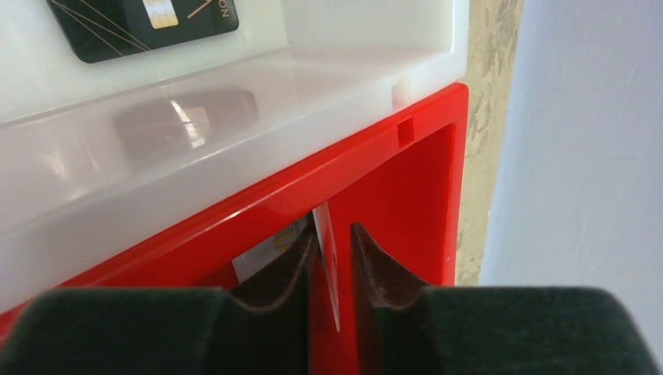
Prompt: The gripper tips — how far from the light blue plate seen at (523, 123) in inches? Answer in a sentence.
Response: There isn't a light blue plate in this view.

